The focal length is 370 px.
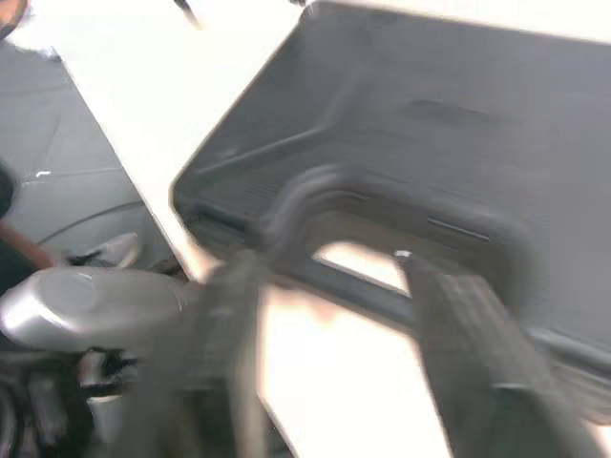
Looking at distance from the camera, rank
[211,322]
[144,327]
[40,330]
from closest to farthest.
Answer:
[211,322], [40,330], [144,327]

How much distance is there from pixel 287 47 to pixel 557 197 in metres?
0.204

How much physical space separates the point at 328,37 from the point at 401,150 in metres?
0.121

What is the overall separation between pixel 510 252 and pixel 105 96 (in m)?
0.348

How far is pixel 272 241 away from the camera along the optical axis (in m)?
0.191

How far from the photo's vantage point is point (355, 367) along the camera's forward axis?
0.195 metres

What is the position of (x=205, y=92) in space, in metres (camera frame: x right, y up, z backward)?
(-0.086, 0.115, -0.321)

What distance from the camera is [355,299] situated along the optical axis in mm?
179

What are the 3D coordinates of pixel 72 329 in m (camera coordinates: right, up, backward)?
(-0.224, -0.099, -0.355)

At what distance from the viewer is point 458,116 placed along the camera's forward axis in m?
0.221

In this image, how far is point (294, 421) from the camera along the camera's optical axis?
187mm

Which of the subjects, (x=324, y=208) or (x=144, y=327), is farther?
(x=144, y=327)

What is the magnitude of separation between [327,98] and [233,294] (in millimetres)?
196

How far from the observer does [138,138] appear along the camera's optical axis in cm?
30.4

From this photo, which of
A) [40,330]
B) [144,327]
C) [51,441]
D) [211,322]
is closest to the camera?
[211,322]

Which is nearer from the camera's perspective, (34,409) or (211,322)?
(211,322)

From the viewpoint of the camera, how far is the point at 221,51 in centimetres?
34.6

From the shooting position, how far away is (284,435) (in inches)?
7.28

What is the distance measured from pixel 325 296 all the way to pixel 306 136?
0.097 metres

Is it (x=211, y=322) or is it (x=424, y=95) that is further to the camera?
(x=424, y=95)

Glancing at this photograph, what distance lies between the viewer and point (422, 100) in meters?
0.231

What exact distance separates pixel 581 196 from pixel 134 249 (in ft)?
3.710

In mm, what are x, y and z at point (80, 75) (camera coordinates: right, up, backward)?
(-219, 146, -362)
